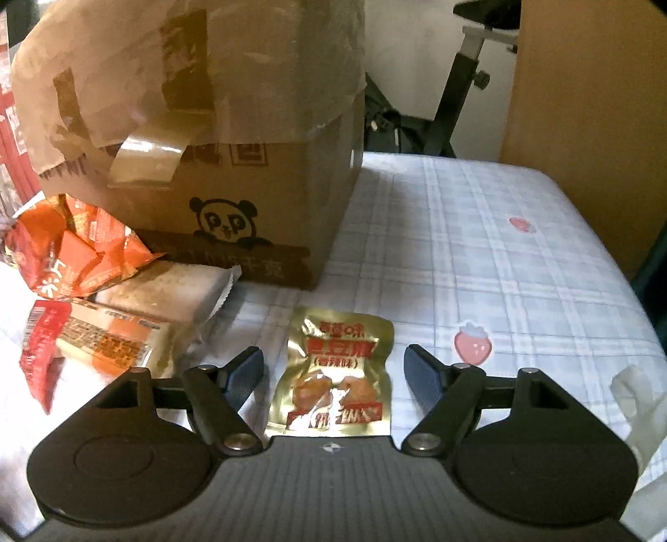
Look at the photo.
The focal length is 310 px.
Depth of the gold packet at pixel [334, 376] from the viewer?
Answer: That's 15.4 cm.
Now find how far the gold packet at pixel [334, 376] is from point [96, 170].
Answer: roughly 21.4 cm
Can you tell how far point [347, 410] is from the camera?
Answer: Close to 14.2 cm.
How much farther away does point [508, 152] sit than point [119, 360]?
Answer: About 30.3 cm further away.
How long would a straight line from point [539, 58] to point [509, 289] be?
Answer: The distance is about 38.1 cm.
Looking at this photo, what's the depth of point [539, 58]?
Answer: 30.0 cm from the camera.
